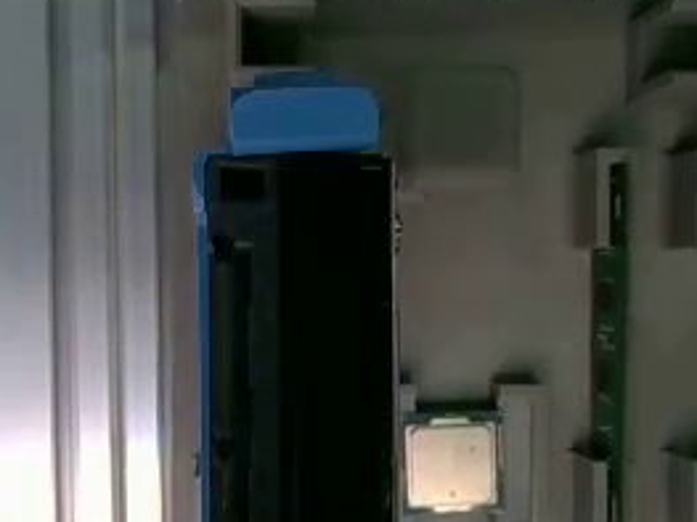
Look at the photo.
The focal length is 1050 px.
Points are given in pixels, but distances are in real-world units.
**distance from pixel (552, 298) to pixel (647, 488)? Round it. Reply in plain English.**
Pixel (647, 488) lies at a distance from pixel (552, 298) of about 0.08 m.

**Check if pixel (446, 321) is closer to camera than pixel (247, 515). (Y/N)**
N

**I need to know: is pixel (253, 245) over 0.23 m from the camera? (Y/N)**
N

**Give me the direct distance from pixel (253, 245) to pixel (247, 515). Round it. Reply in plain English.**
The distance separating pixel (253, 245) and pixel (247, 515) is roughly 0.03 m.

